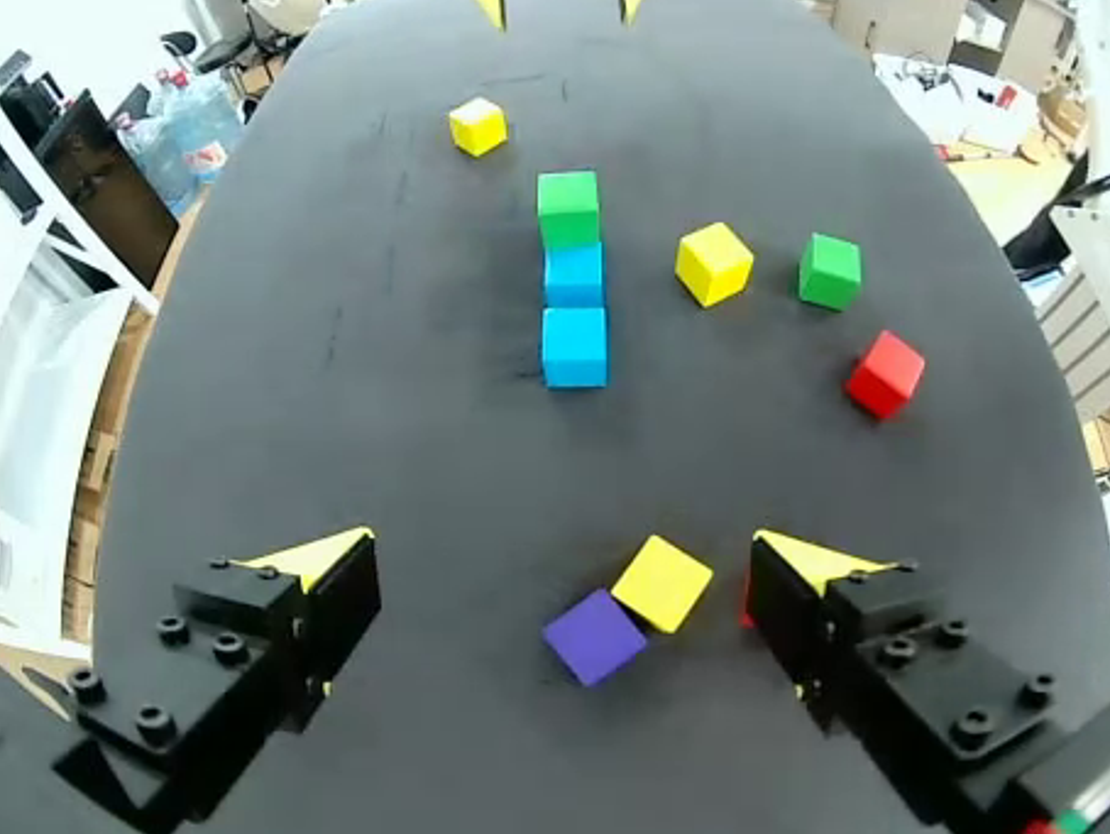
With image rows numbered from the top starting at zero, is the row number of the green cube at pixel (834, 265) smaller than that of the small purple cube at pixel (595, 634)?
yes
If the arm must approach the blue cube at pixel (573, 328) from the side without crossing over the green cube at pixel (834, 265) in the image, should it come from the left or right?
left
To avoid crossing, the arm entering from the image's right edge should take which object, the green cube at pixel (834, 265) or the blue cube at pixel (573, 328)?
the green cube
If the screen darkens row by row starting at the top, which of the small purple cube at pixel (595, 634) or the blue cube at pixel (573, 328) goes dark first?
the blue cube
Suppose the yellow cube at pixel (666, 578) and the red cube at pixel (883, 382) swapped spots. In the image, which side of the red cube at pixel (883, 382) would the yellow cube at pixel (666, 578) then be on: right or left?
right
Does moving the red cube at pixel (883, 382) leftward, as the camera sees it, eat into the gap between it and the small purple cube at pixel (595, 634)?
yes
